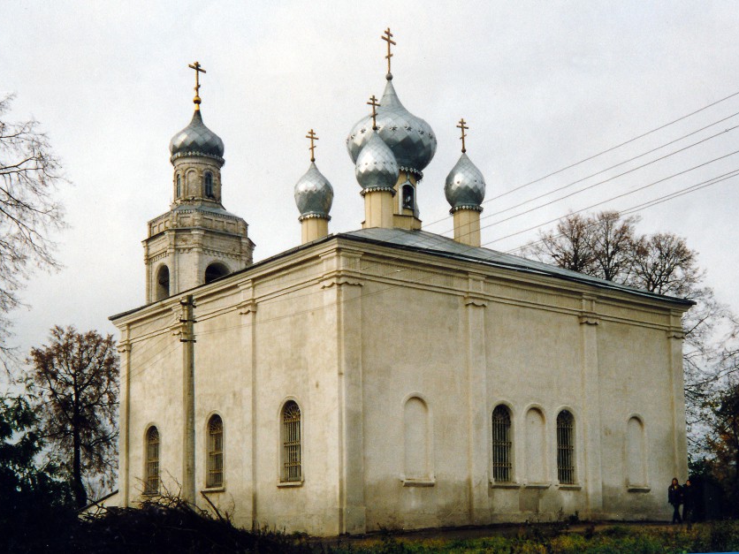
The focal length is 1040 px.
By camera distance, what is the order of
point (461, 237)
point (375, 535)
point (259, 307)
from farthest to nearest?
point (461, 237) → point (259, 307) → point (375, 535)

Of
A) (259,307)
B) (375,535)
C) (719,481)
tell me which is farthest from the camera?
(719,481)

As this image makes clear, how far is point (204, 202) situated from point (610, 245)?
14581mm

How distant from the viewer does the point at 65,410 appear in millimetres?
38625

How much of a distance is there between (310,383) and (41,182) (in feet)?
28.7

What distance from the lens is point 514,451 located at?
24422mm

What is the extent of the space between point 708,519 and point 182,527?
16674 millimetres

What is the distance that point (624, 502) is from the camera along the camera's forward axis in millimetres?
26656

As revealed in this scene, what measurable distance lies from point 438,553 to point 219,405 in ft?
34.4

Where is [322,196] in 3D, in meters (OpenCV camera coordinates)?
(-1.37, -2.32, 29.94)

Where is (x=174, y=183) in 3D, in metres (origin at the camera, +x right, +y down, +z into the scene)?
(-6.40, -3.07, 34.00)

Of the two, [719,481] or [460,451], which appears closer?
[460,451]

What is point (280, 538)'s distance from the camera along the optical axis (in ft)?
47.9

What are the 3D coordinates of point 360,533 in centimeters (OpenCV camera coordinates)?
(-19, 518, 2095)

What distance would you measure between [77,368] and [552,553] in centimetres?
2777

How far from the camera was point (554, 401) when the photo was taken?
83.8 ft

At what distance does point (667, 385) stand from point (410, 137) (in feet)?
32.6

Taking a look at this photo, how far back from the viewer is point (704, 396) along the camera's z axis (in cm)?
3484

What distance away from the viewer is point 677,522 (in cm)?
2527

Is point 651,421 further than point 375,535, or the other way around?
point 651,421

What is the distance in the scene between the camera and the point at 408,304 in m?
23.2

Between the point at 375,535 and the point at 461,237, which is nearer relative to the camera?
the point at 375,535

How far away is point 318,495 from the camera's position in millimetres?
21609
